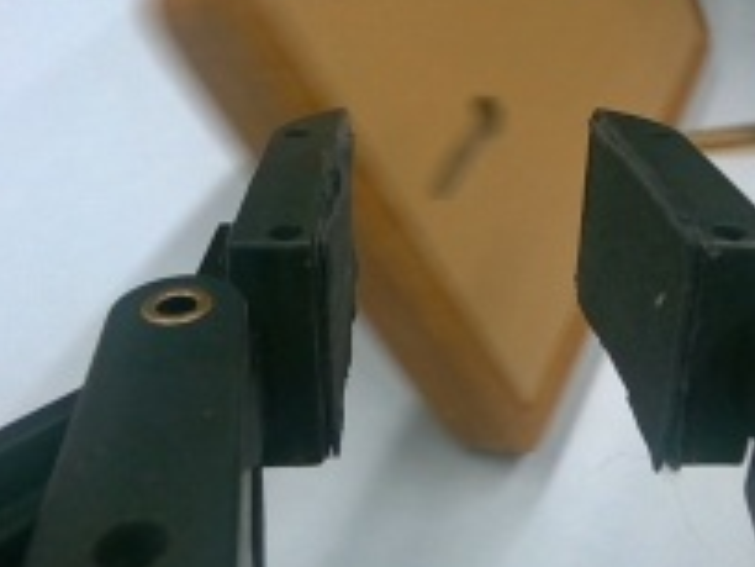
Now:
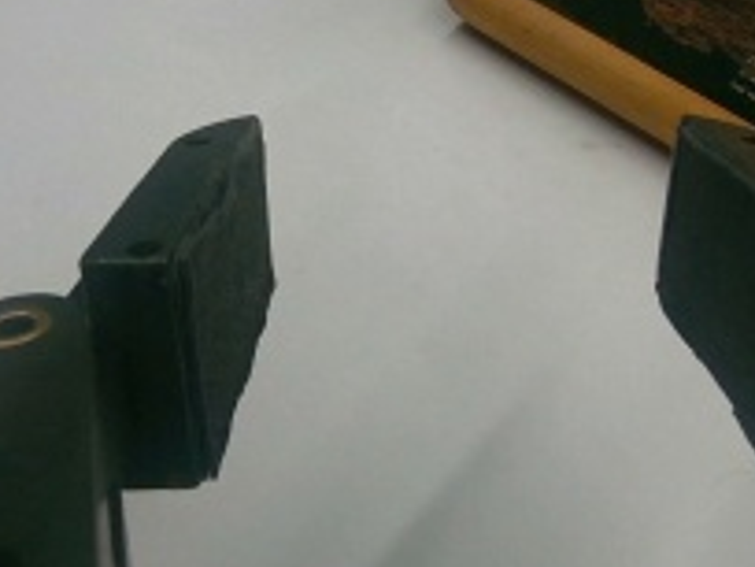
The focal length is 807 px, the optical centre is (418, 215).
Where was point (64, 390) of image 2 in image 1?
on the gripper
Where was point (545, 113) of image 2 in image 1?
hidden
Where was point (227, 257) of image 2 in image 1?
on the gripper
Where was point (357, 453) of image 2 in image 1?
out of view
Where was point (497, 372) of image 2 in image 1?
out of view
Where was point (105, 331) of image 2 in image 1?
on the gripper
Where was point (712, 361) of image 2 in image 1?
on the gripper
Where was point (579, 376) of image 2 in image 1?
out of view
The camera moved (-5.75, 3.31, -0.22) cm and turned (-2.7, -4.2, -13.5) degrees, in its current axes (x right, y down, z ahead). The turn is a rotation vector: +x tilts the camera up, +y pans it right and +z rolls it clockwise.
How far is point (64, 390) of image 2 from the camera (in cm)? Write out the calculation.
In image 1: it moves with the camera, so can't triangulate
Depth ≈ 6.5 cm
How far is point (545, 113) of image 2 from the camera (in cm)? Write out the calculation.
In image 1: hidden, so can't triangulate
Depth ≈ 22.3 cm
